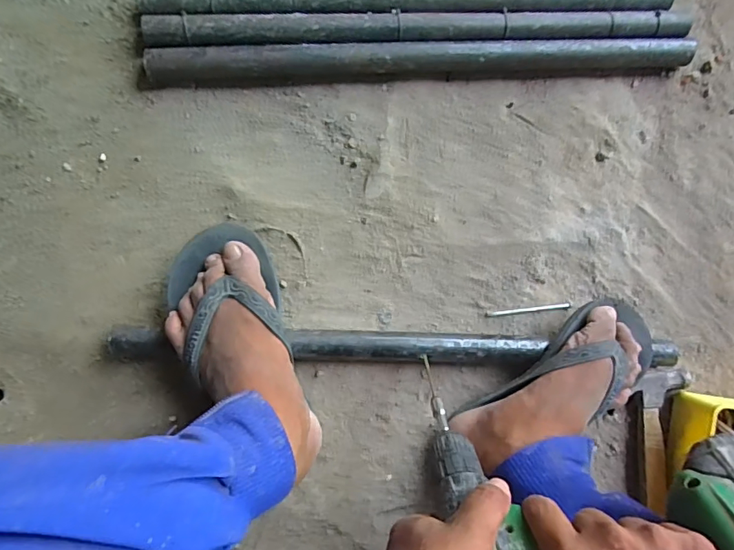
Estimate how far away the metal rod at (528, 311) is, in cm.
55.0
